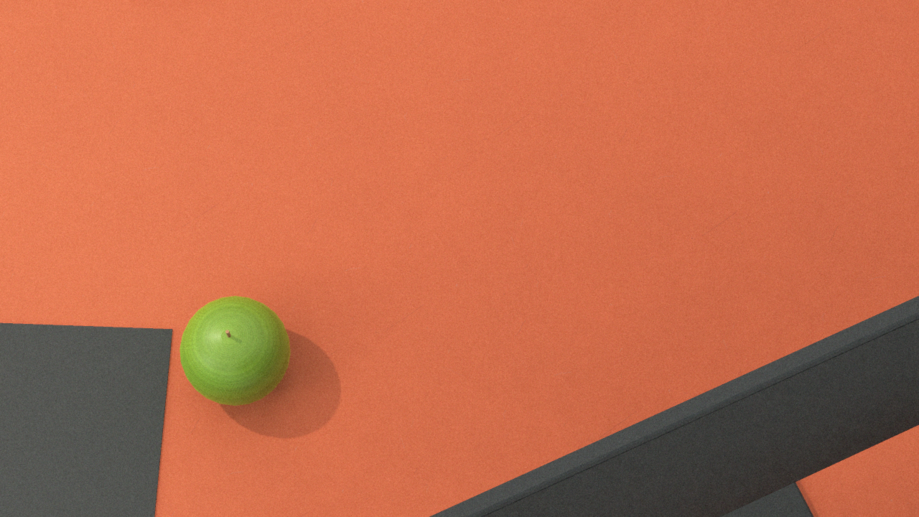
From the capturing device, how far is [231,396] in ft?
4.070

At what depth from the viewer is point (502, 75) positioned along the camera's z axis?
4.515ft

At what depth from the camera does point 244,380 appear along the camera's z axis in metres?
1.233

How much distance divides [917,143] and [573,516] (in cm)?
58.9

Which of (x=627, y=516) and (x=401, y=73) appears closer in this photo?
(x=627, y=516)

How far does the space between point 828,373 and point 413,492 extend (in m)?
0.485

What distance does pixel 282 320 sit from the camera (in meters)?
1.309

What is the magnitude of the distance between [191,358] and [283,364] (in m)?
0.064

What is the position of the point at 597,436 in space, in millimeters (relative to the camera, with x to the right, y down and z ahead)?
(99, 128, 1280)

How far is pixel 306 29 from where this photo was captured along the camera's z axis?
1.390 meters

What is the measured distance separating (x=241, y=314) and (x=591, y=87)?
0.334 metres

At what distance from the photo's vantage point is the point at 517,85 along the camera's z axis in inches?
54.06

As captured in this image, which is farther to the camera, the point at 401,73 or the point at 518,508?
the point at 401,73

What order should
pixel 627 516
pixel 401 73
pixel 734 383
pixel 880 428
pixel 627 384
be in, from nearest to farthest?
1. pixel 734 383
2. pixel 627 516
3. pixel 880 428
4. pixel 627 384
5. pixel 401 73

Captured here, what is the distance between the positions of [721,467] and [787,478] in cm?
17.6

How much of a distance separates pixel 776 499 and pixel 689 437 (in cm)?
44.2

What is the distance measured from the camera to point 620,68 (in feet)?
4.521

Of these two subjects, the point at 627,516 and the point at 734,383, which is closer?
the point at 734,383

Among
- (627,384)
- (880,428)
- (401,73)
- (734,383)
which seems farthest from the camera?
(401,73)

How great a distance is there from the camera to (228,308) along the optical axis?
124.3cm

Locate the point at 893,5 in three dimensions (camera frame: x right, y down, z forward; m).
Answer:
(0.340, -0.198, 1.396)

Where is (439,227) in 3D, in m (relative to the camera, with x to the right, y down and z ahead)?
(-0.015, -0.023, 1.334)

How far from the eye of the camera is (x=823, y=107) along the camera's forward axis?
136.7 cm
